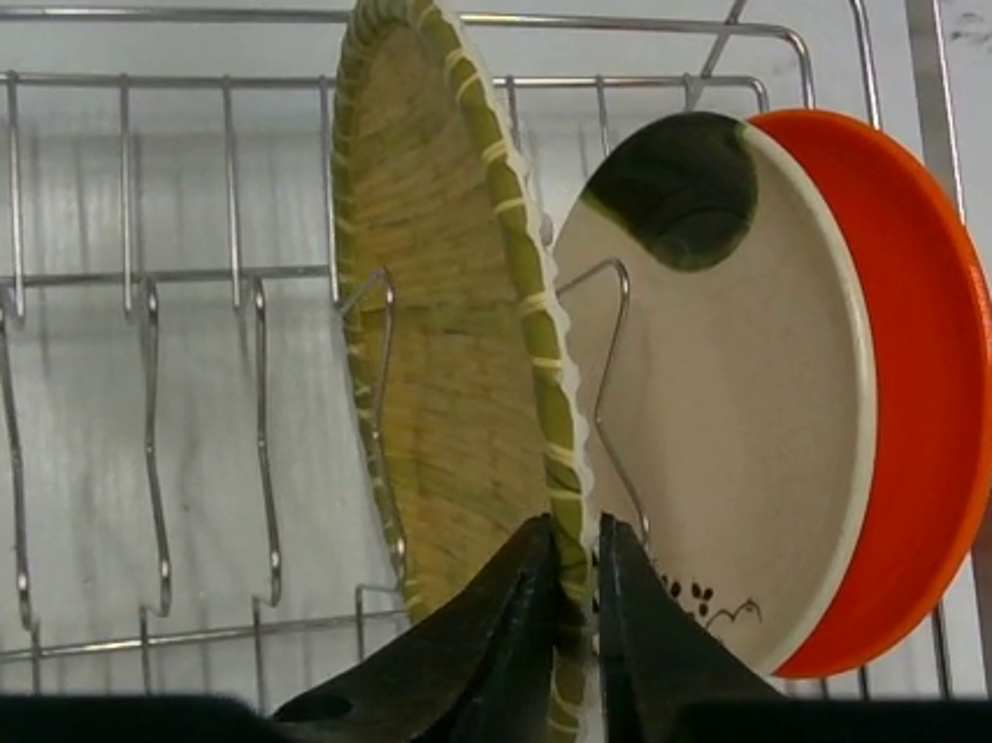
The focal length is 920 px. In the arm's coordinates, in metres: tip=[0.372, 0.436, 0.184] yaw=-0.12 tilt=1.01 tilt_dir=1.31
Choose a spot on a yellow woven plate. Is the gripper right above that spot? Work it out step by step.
Yellow woven plate: at (484, 426)
Spot straight below the gripper: (575, 541)
Error right in the picture ~ -0.011 m
Error up in the picture ~ 0.027 m
Picture right, in the arm's axes = (cos(yaw), sin(yaw)) = (cos(-0.12), sin(-0.12)) = (0.993, -0.120)
Picture up, in the arm's axes = (-sin(yaw), cos(yaw)) = (0.120, 0.993)
Move = error right * picture right + error up * picture up = -0.011 * (0.993, -0.120) + 0.027 * (0.120, 0.993) = (-0.008, 0.028) m
Target = tip + move = (0.372, 0.436) + (-0.008, 0.028) = (0.364, 0.464) m
Length of the move = sqrt((-0.008)**2 + 0.028**2) = 0.029 m
Lined up (within 0.02 m)? 0.029 >= 0.02, so no
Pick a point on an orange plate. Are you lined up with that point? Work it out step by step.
Orange plate: at (911, 251)
Spot straight below the gripper: (575, 541)
Error right in the picture ~ 0.077 m
Error up in the picture ~ 0.063 m
Picture right, in the arm's axes = (cos(yaw), sin(yaw)) = (cos(-0.12), sin(-0.12)) = (0.993, -0.120)
Picture up, in the arm's axes = (-sin(yaw), cos(yaw)) = (0.120, 0.993)
Move = error right * picture right + error up * picture up = 0.077 * (0.993, -0.120) + 0.063 * (0.120, 0.993) = (0.084, 0.053) m
Target = tip + move = (0.372, 0.436) + (0.084, 0.053) = (0.456, 0.489) m
Length of the move = sqrt(0.084**2 + 0.053**2) = 0.099 m
Lined up (within 0.02 m)? 0.099 >= 0.02, so no
